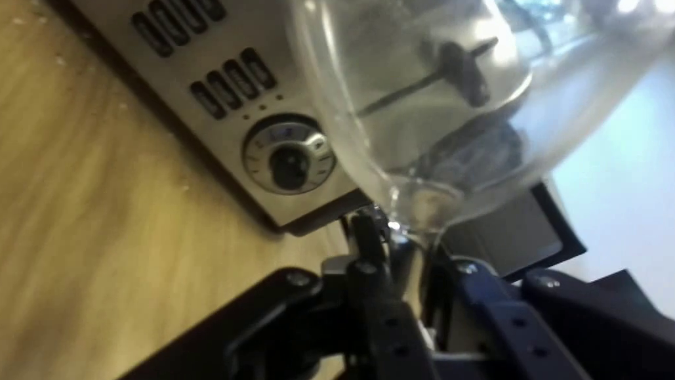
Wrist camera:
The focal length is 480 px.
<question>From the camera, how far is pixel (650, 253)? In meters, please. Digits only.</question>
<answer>2.780</answer>
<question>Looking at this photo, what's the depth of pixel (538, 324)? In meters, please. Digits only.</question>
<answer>0.100</answer>
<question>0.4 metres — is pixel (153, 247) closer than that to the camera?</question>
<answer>Yes.</answer>
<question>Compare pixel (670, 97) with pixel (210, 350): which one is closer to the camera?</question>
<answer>pixel (210, 350)</answer>
